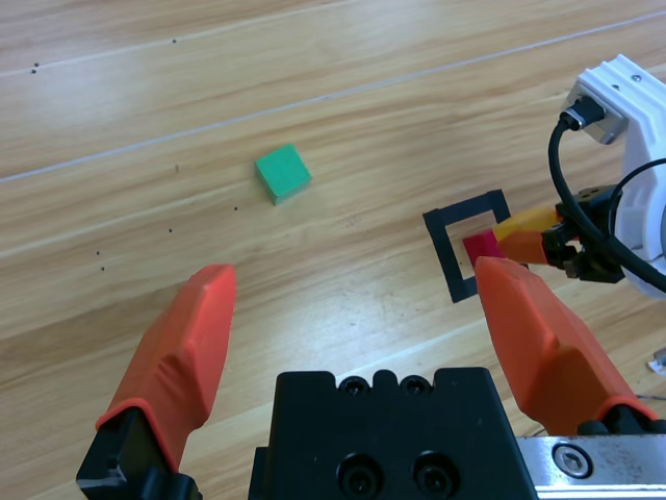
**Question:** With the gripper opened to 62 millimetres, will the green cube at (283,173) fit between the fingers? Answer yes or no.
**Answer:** yes

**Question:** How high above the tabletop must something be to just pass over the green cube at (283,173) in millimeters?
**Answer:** 41

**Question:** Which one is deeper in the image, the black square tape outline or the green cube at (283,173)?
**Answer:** black square tape outline

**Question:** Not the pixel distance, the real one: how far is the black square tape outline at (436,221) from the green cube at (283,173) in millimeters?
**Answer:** 178

